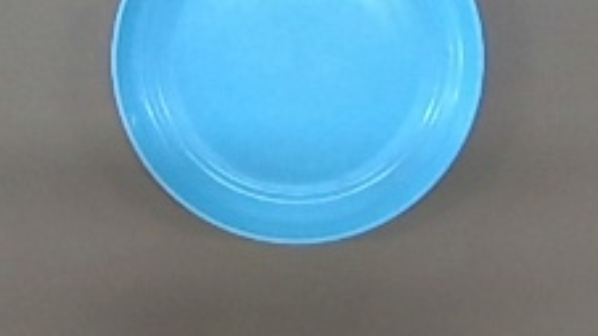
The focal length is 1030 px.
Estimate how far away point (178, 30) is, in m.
0.559
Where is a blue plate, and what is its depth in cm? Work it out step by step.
Position in the image: (295, 56)
Opposite edges: (112, 59), (482, 59)
Size in the image = 482 − 112 = 370 px
Real size ≈ 19.7 cm
Distance = focal length × real size / size in the image = 1030 × 19.7 / 370 = 54.8 cm
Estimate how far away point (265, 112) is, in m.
0.570
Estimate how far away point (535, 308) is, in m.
0.602
